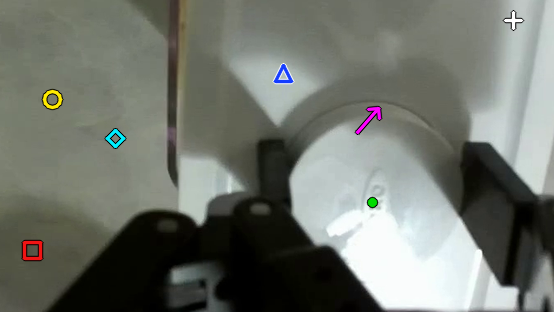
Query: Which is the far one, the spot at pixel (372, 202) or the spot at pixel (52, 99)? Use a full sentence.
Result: Of the pair the spot at pixel (372, 202) and the spot at pixel (52, 99), the one farther out is the spot at pixel (52, 99).
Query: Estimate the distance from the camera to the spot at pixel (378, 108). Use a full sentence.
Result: In camera coordinates, the spot at pixel (378, 108) has a depth of 16.3 cm.
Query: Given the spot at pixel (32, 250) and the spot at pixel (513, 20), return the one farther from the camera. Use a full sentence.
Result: Between the spot at pixel (32, 250) and the spot at pixel (513, 20), the greater distance from the camera belongs to the spot at pixel (32, 250).
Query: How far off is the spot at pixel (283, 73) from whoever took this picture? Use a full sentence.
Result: The z-distance from the camera to the spot at pixel (283, 73) is 16.5 cm.
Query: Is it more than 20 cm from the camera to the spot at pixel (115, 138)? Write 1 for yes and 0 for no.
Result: 1
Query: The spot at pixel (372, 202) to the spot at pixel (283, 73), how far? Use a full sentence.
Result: The 3D distance between the spot at pixel (372, 202) and the spot at pixel (283, 73) comes to 4.3 cm.
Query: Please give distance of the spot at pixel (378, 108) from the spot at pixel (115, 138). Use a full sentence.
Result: The 3D distance between the spot at pixel (378, 108) and the spot at pixel (115, 138) comes to 28.9 cm.
